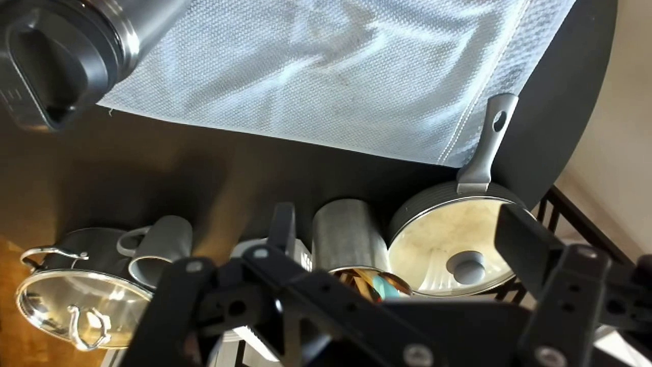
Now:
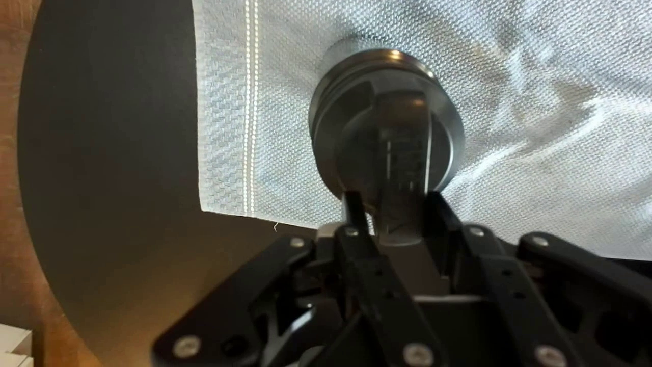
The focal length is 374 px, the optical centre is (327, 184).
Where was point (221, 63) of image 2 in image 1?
out of view
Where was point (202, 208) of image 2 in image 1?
hidden
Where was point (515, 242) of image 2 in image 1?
[323, 141]
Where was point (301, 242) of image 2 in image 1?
on the gripper
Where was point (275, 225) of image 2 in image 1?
[110, 111]
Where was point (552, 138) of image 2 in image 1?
[345, 54]
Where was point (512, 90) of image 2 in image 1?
[306, 6]
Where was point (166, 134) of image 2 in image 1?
out of view
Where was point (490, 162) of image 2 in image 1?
[293, 70]
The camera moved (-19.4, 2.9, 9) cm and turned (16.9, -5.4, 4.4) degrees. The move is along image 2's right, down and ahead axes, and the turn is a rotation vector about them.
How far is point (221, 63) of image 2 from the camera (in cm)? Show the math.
Same point in image 1: out of view, so can't triangulate
Estimated depth ≈ 39.9 cm
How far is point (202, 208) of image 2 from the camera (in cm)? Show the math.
Same point in image 1: hidden, so can't triangulate
Estimated depth ≈ 46.9 cm
